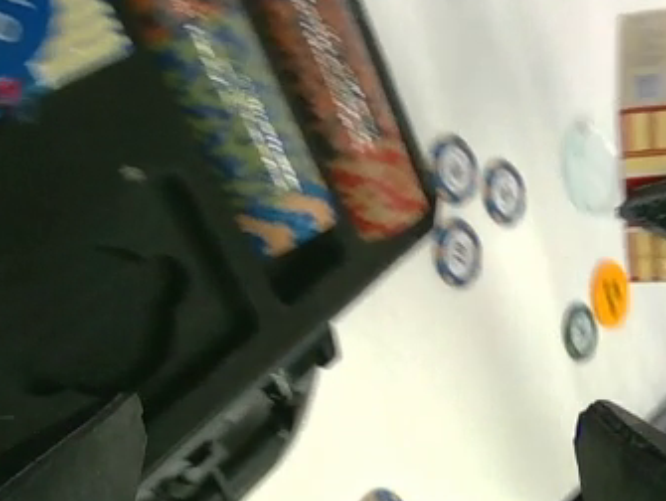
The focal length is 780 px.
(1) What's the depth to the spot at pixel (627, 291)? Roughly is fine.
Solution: approximately 0.60 m
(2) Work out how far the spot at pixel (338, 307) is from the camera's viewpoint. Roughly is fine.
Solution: approximately 0.32 m
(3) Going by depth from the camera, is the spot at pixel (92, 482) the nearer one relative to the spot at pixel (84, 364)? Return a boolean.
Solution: true
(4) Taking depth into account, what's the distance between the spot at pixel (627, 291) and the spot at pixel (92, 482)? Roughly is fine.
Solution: approximately 0.54 m
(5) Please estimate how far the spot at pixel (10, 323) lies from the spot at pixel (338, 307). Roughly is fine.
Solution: approximately 0.13 m
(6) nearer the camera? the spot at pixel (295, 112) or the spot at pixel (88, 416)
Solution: the spot at pixel (88, 416)
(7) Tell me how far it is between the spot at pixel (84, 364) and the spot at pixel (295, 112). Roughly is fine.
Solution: approximately 0.12 m
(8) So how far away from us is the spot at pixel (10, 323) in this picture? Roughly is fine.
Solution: approximately 0.24 m
